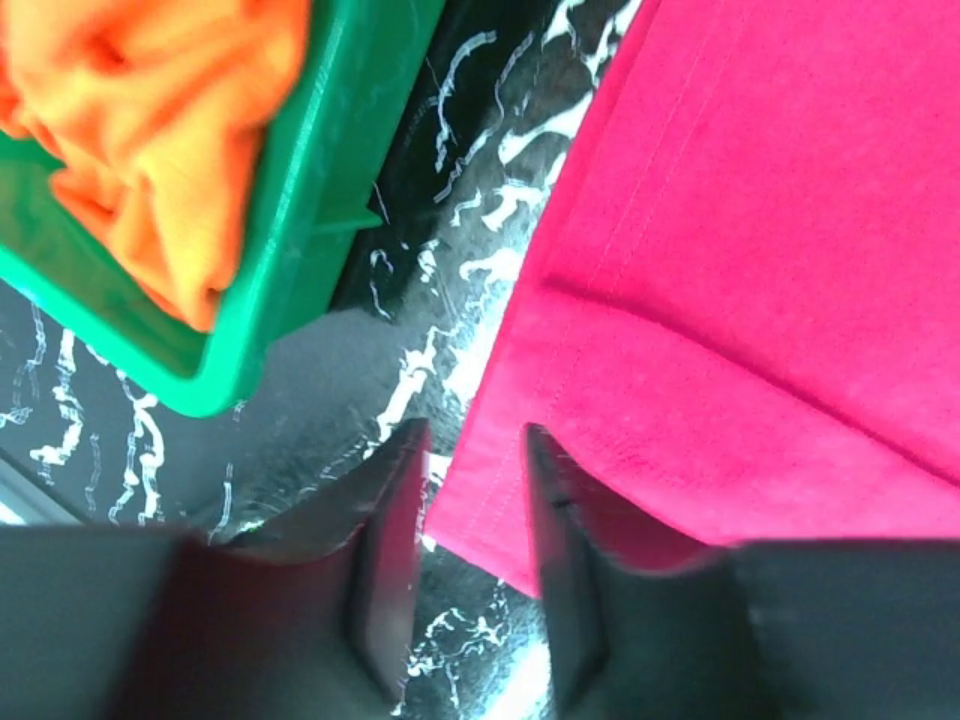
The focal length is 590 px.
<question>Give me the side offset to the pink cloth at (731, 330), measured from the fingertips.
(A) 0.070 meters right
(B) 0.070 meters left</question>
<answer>A</answer>
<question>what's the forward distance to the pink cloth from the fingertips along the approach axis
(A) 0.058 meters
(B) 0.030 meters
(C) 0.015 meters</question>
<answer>B</answer>
